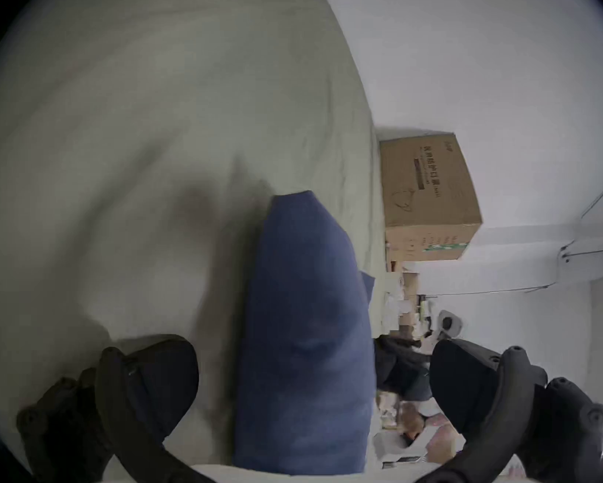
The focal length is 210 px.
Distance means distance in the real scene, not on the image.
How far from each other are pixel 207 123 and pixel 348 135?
1.121 feet

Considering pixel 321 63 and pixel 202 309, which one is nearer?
pixel 202 309

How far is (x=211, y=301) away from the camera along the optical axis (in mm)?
96

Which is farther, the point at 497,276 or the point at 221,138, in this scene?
the point at 497,276

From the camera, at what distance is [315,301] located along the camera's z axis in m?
0.084

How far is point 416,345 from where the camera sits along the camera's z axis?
7.98 inches

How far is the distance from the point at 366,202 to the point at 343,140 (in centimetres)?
19.7

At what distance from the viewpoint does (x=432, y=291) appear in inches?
100.33

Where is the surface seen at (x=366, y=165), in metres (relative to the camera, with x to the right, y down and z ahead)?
(0.170, -0.202, 0.519)

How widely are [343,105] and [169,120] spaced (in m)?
0.379

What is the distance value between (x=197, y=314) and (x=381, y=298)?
81.3cm

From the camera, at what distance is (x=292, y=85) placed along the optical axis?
0.566 ft

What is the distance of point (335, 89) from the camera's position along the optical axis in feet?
1.027

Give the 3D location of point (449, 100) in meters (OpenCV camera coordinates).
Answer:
(0.746, -0.734, 0.733)

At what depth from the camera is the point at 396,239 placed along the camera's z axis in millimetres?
1003

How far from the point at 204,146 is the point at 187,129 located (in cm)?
1.3

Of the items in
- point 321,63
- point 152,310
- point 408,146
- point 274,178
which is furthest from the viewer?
point 408,146

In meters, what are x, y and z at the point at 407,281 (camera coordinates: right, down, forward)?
(0.976, 0.366, 1.747)

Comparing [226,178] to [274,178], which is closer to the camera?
[226,178]

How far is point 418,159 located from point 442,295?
245.5 centimetres

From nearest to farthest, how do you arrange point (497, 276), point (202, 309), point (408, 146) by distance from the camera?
point (202, 309) < point (408, 146) < point (497, 276)

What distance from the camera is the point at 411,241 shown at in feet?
3.293

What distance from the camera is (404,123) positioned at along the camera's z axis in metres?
0.963
